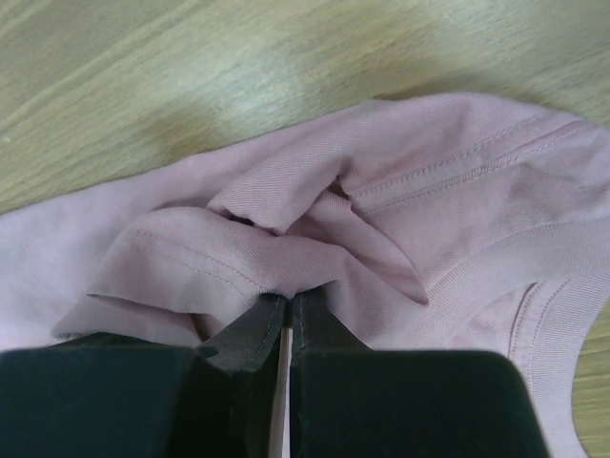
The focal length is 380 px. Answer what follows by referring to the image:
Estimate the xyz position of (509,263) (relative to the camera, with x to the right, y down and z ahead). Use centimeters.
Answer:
(7.9, 1.3, 14.6)

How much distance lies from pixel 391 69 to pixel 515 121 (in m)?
0.04

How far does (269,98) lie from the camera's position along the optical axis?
0.14 m

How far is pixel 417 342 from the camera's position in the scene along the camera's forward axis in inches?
6.52

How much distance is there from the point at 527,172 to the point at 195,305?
13.0 cm

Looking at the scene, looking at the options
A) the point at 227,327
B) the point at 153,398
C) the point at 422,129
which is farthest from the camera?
the point at 422,129

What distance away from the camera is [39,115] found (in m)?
0.16

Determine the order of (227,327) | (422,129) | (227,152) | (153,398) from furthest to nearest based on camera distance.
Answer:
(227,152) > (422,129) > (227,327) > (153,398)

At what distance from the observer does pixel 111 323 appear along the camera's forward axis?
16.4cm

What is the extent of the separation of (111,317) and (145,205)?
51mm

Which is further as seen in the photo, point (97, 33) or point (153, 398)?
point (97, 33)

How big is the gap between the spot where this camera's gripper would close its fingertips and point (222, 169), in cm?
5.2

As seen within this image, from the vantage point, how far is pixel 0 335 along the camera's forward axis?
0.726 ft

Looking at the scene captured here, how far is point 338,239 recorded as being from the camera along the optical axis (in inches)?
5.77

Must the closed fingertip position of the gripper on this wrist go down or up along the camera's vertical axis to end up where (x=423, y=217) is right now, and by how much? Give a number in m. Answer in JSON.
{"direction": "up", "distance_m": 0.025}

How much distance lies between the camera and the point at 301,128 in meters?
0.14

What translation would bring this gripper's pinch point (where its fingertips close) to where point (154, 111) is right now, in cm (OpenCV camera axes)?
(-5.6, -6.7, 0.0)

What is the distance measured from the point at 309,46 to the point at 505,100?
66 millimetres

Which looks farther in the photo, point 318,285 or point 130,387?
point 318,285

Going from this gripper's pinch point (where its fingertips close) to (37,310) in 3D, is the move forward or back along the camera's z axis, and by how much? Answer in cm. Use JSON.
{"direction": "forward", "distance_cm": 5.3}

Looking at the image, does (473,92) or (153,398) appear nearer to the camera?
(153,398)

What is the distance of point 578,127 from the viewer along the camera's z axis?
114 millimetres

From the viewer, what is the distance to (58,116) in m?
0.16

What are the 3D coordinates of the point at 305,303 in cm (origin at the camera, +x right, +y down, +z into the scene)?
(0.0, 2.0, 10.6)

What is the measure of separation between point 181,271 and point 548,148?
133 mm

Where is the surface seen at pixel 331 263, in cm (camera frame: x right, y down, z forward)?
(0.8, 1.1, 13.0)
